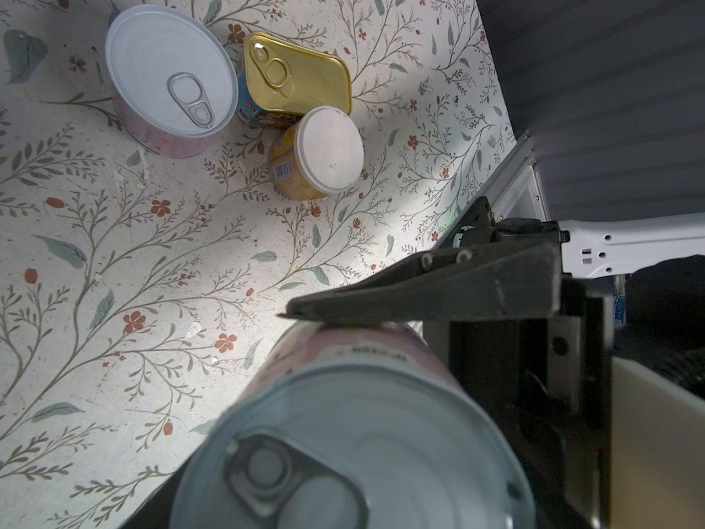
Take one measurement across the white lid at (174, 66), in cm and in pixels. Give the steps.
Actual size ≈ 7.2 cm
Edges: (137, 112), (205, 28)
Size in pixels = √((205 - 137)² + (112 - 28)²) = 108 px
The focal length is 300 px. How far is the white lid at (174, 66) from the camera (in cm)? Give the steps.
Depth = focal length × actual size / size in pixels = 300 × 7.2 / 108 = 20.0 cm
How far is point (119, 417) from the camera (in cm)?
23.4
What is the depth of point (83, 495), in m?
0.224
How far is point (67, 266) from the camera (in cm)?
21.2
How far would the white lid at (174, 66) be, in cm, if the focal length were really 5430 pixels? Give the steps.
Depth = focal length × actual size / size in pixels = 5430 × 7.2 / 108 = 362.0 cm
